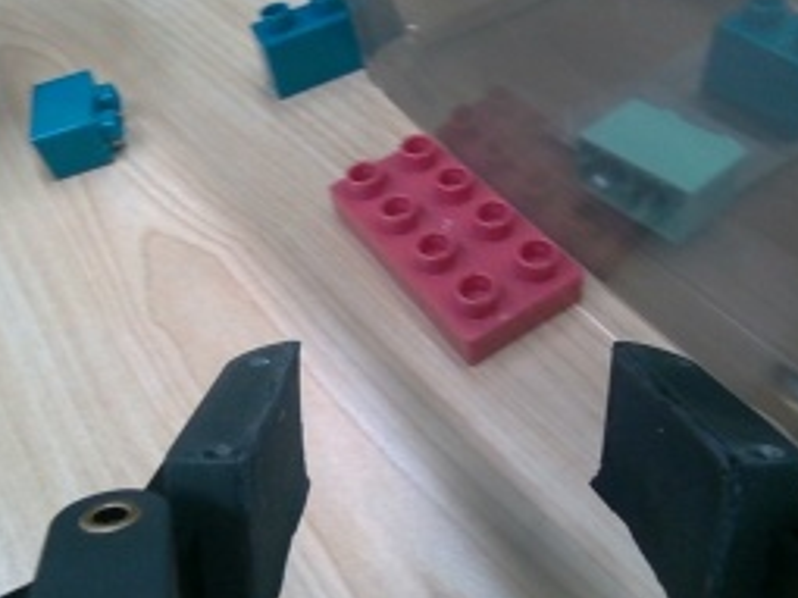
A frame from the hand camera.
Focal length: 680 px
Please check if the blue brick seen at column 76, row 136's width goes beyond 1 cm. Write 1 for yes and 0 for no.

1

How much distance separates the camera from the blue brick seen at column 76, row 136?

20.2 cm.

